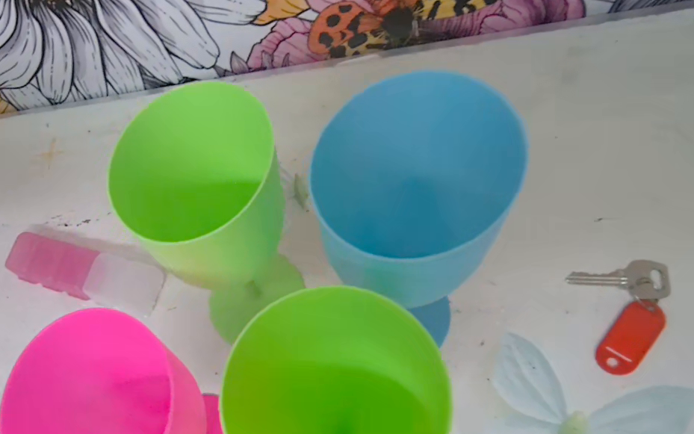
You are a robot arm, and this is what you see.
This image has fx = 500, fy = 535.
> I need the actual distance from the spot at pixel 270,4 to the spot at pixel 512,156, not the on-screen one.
292 millimetres.
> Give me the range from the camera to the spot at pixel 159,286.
382 millimetres.
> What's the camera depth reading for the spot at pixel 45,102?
505 millimetres.
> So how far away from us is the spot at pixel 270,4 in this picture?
455 millimetres.
